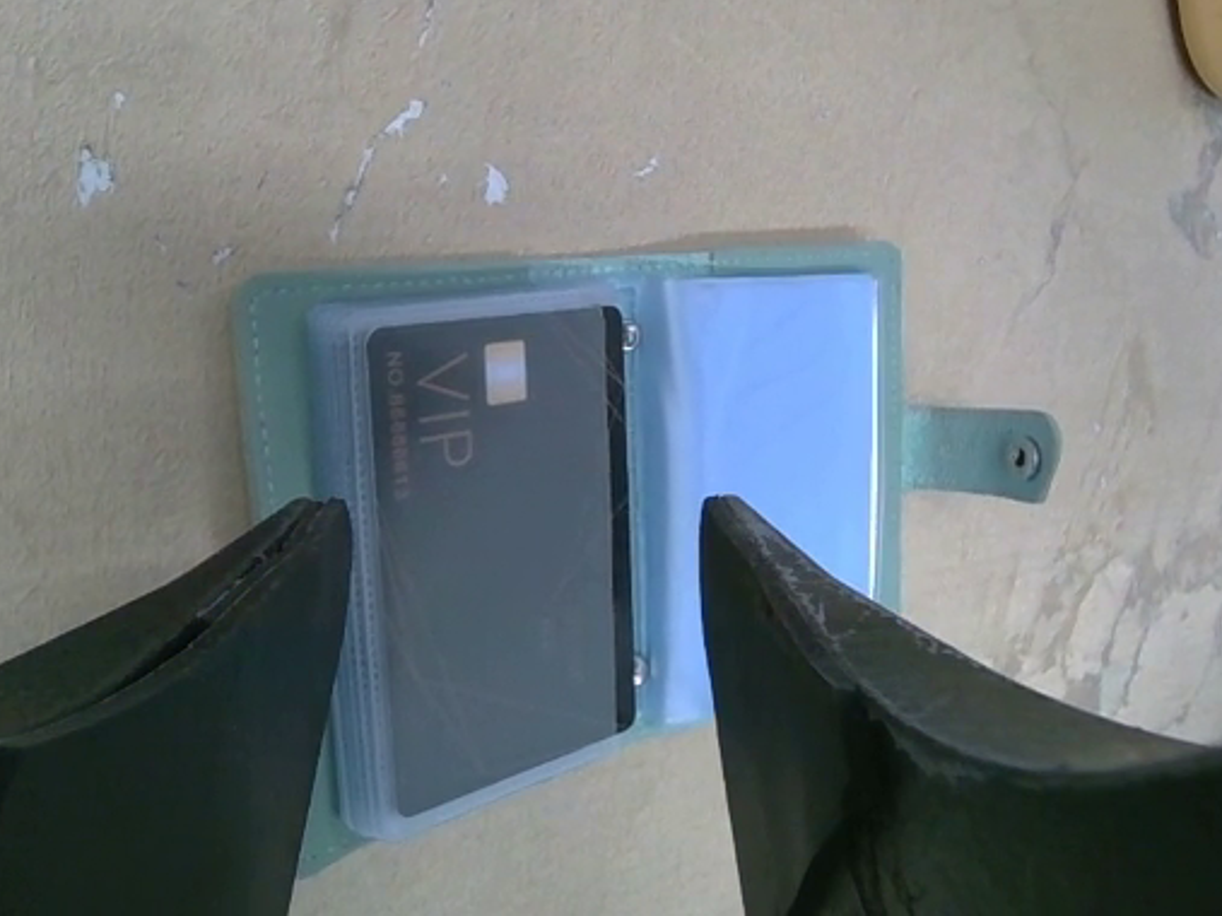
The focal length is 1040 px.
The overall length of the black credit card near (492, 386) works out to 0.084m.
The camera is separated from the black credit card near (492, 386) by 0.184m.
